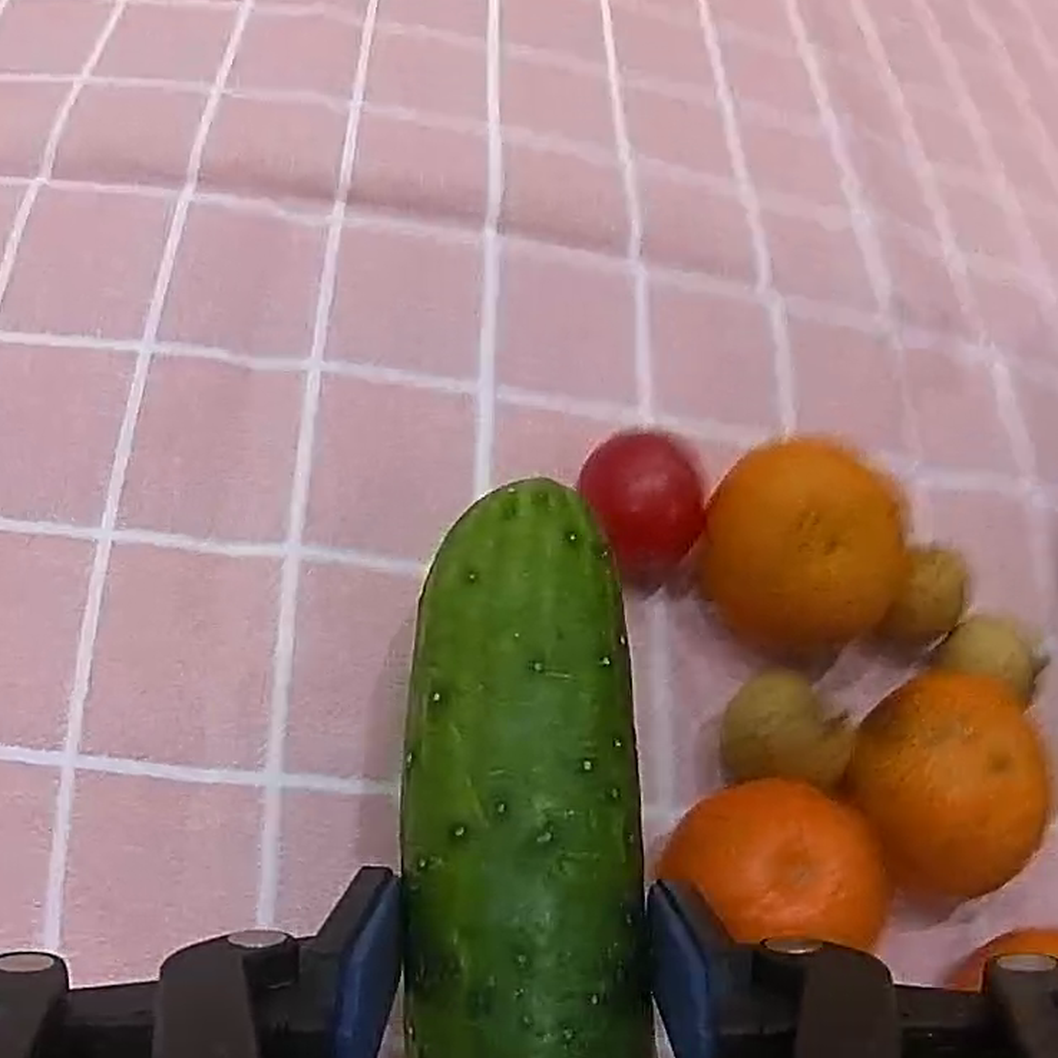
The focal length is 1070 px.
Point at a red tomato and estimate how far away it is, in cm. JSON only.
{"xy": [642, 493], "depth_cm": 20.9}
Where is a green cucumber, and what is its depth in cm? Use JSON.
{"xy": [528, 820], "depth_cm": 13.5}
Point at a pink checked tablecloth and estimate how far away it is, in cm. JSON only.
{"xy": [30, 189], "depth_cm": 22.2}
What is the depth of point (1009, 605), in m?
0.25
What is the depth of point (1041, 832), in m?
0.19
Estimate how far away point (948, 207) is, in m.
0.32
